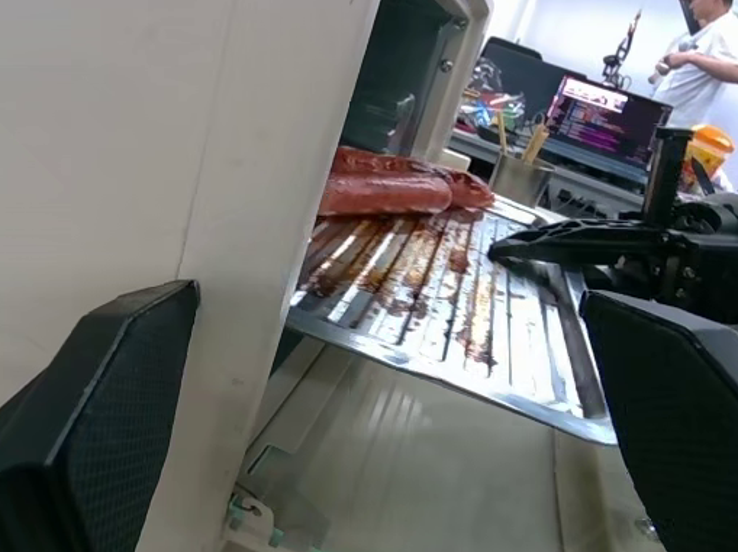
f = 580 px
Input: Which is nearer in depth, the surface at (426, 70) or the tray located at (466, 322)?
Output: The tray located at (466, 322)
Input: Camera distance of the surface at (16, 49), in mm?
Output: 101 millimeters
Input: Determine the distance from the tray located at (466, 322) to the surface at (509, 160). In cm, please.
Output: 66.5 centimeters
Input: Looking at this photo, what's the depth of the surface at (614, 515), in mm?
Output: 273 millimeters
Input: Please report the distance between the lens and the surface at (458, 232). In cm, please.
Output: 31.7 centimeters
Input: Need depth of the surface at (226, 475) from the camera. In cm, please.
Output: 12.4 centimeters
